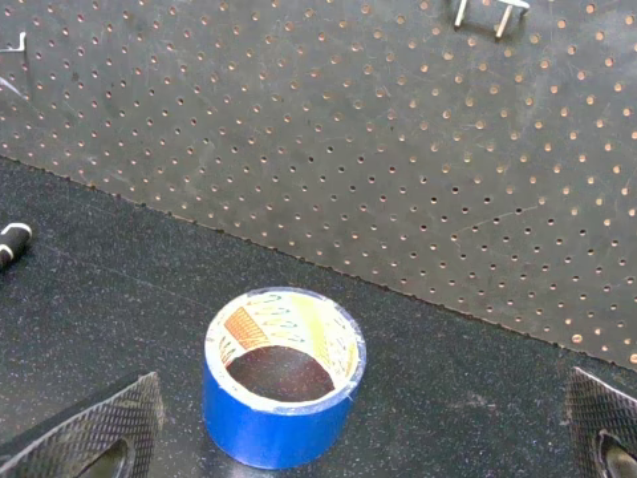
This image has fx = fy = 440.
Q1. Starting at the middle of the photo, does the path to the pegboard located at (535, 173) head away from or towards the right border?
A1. towards

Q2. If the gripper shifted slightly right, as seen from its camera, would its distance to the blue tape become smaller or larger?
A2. larger

